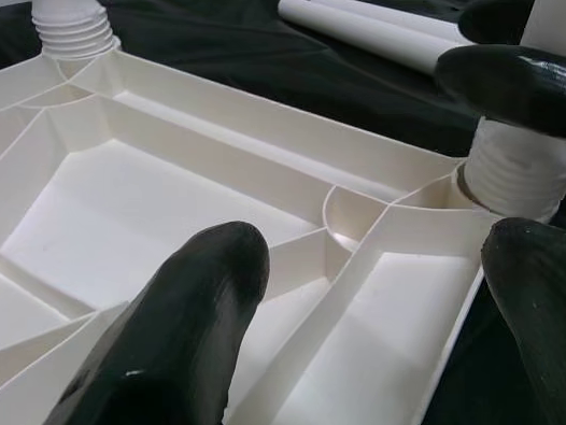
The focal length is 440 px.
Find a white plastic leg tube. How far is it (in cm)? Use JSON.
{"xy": [414, 50], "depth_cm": 36.7}
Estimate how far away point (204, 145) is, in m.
0.265
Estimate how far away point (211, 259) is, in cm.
7.8
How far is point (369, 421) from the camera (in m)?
0.160
